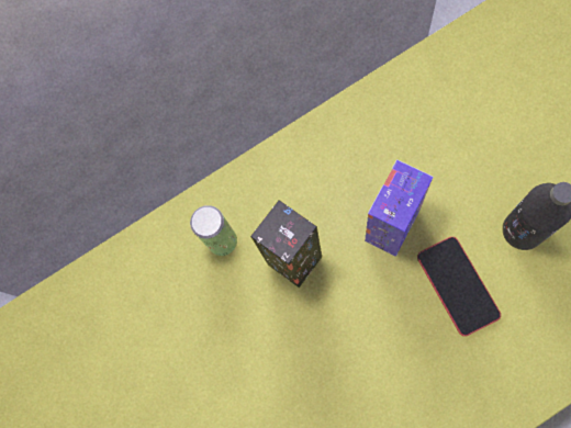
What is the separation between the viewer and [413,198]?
3.011ft

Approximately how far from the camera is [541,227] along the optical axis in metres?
0.923

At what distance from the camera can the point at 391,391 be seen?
3.322 feet

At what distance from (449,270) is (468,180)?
0.164 m

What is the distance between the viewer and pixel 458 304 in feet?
3.386

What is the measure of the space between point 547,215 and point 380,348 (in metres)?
0.334

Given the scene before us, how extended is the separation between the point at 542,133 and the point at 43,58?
2.969 feet

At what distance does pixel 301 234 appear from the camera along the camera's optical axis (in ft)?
2.898

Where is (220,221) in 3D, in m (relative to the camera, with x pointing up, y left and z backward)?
(-0.011, 0.100, -0.976)

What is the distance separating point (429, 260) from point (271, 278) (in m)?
0.267

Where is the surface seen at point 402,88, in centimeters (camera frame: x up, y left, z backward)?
(22.7, -21.1, -115.4)

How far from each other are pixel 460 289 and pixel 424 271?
65 millimetres

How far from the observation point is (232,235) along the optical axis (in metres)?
1.051

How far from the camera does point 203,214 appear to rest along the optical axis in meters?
0.982

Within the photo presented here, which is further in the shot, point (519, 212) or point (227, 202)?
point (227, 202)

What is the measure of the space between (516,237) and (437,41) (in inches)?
15.74

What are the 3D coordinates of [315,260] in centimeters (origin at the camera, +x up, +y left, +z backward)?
(-7.7, -5.0, -104.6)

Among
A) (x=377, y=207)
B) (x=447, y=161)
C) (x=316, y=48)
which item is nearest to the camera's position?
(x=377, y=207)

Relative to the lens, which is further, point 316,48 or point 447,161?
point 316,48

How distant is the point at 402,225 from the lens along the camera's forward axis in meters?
0.908

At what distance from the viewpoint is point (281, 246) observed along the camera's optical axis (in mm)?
881

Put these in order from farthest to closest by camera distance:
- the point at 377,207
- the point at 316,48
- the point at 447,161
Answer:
the point at 316,48, the point at 447,161, the point at 377,207
